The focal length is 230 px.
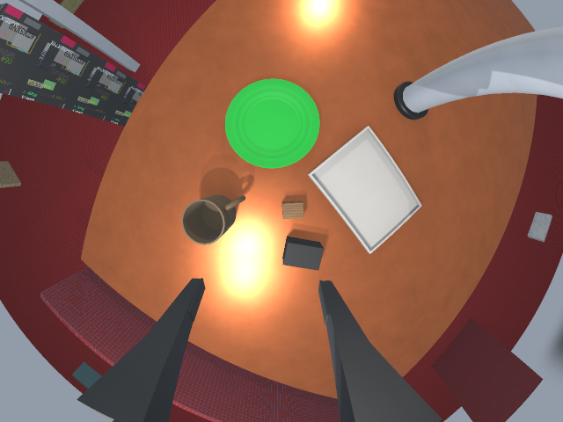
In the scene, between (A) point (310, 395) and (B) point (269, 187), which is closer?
(B) point (269, 187)

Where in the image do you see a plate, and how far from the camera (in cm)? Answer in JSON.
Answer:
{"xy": [272, 123], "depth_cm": 42.3}

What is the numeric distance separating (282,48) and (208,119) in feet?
0.732

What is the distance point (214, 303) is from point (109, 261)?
1.008ft

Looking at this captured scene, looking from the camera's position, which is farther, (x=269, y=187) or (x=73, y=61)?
(x=73, y=61)

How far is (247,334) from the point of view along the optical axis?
493 millimetres

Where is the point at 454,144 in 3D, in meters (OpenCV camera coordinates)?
(0.433, -0.166, 0.433)

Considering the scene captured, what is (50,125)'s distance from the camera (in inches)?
49.23

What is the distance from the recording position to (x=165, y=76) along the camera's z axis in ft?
1.327

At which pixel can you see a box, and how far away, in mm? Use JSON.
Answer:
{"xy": [303, 253], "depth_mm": 416}

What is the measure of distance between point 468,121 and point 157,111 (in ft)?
2.544

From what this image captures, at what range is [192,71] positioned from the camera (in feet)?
1.330

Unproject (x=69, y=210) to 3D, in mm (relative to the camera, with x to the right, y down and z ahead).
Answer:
(-1862, -4, 1372)

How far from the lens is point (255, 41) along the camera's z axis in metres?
0.398

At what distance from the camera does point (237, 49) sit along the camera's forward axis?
15.76 inches

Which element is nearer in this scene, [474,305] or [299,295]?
[299,295]

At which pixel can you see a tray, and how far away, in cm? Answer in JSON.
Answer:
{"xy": [367, 189], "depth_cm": 44.4}

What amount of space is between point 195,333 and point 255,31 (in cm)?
74.3

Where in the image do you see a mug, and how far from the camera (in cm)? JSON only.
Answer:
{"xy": [208, 218], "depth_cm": 44.7}

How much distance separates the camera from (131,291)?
18.73 inches

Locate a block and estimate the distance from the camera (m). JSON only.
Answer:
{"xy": [292, 209], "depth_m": 0.421}

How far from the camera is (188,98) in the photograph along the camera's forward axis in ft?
1.361
